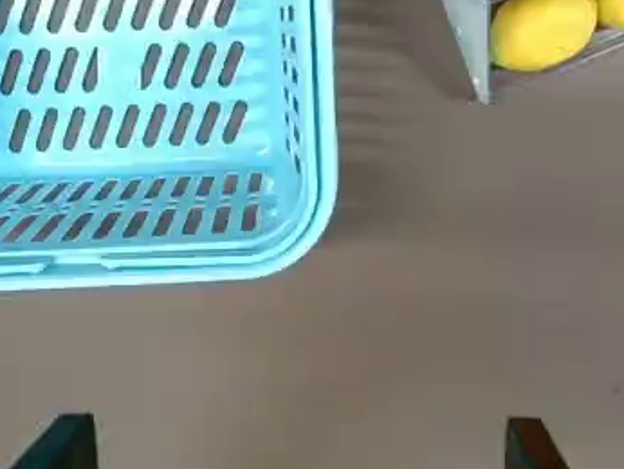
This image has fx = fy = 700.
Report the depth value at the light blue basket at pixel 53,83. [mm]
565 mm
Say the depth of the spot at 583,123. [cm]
58.3 cm
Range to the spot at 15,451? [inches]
26.1 in
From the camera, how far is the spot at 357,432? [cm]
66.7 cm
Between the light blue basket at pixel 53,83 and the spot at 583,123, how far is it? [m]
0.441 m
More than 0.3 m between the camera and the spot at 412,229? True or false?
true
